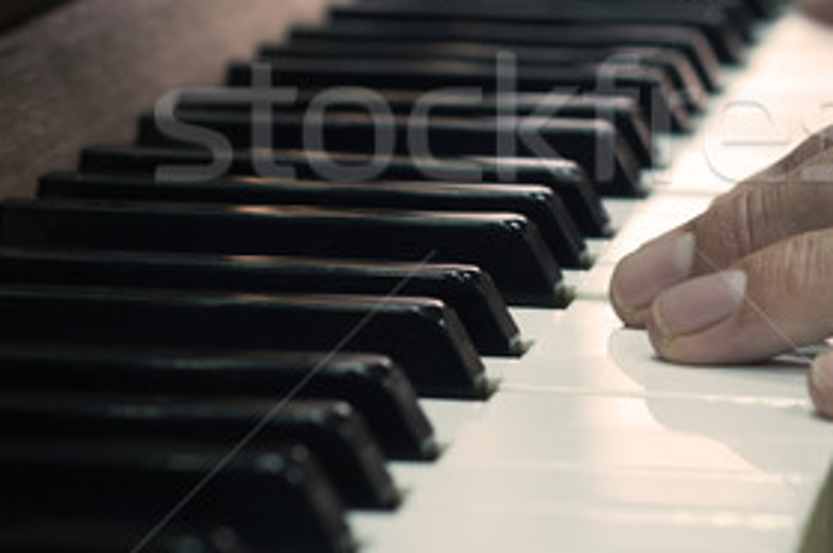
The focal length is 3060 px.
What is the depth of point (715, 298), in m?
0.459
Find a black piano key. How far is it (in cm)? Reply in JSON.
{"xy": [63, 423], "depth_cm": 40.9}
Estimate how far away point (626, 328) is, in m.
0.474
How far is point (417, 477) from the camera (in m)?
0.416
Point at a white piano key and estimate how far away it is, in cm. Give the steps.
Position in the image: (635, 364)
Edges: (501, 361), (804, 387)
Size in pixels = √((804 - 501)² + (387 - 361)²) = 304 px
True size ≈ 4.6 cm
Depth = focal length × true size / size in pixels = 3060 × 4.6 / 304 = 46.3 cm
